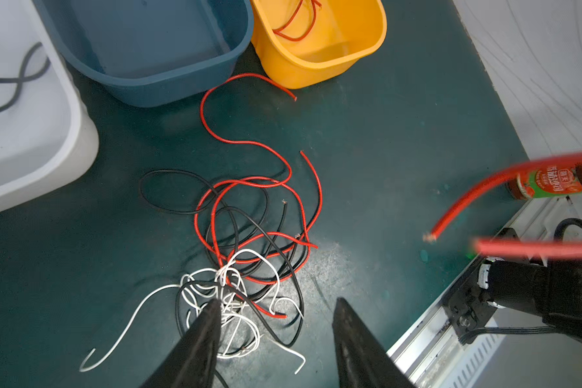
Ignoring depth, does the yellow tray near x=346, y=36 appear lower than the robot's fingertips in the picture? No.
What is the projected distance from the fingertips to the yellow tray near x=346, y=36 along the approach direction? About 31.4cm.
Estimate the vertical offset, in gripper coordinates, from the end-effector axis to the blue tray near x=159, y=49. 10.7cm up.
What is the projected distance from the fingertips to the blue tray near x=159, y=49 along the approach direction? About 22.5cm.
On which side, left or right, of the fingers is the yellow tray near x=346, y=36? Right.
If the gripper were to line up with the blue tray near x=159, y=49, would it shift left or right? Left.
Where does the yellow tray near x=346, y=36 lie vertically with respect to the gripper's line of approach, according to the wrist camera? 12.9cm up.
